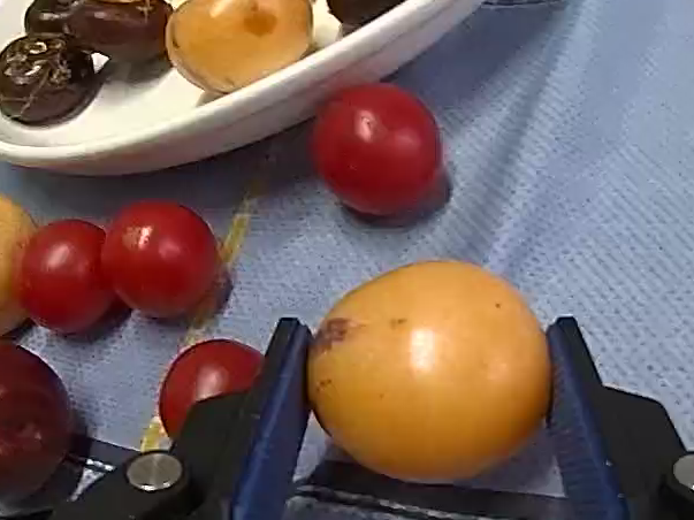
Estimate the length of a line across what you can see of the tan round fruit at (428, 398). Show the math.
True size ≈ 3.7 cm
Edges: (428, 262), (428, 480)
Size in the image = 480 − 262 = 218 px
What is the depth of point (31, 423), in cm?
13.8
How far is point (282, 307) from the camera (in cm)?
17.0
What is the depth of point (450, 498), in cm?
12.7
